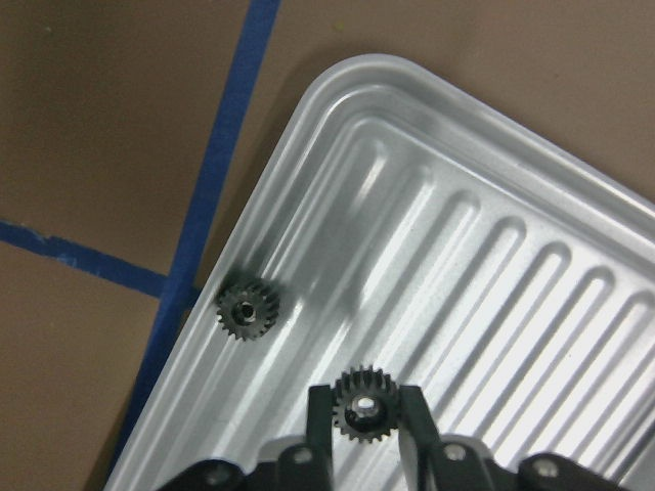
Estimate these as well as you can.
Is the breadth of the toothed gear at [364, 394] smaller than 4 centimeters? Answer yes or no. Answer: Yes
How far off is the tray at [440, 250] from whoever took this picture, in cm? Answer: Measured from the camera, the tray at [440, 250] is 18.0 centimeters away.
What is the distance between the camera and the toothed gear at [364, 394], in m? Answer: In camera coordinates, the toothed gear at [364, 394] has a depth of 0.144 meters.
